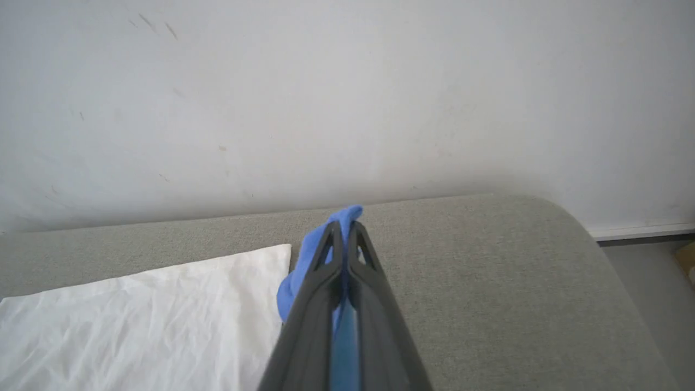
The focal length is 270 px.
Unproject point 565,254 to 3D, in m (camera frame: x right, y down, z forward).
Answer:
(0.250, 0.068, 0.302)

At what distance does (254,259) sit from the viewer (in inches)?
12.77

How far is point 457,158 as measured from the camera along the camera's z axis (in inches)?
15.14

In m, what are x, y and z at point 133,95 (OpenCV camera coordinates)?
(-0.242, -0.113, 0.296)

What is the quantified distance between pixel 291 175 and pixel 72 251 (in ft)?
1.142

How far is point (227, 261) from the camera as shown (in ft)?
1.077

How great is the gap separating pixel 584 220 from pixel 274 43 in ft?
2.081

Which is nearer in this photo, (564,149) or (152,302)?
(152,302)

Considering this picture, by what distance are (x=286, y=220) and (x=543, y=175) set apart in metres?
0.398

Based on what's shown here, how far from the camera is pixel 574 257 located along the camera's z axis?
301 mm

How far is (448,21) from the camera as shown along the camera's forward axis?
244 mm

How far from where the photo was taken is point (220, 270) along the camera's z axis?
31.9cm

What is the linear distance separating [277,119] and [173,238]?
22.6 cm

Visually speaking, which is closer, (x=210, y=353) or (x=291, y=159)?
(x=210, y=353)

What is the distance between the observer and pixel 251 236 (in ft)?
1.166

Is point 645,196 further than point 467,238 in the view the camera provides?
Yes

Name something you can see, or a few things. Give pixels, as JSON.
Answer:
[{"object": "garment", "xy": [348, 213]}]

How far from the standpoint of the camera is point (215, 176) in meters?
0.406
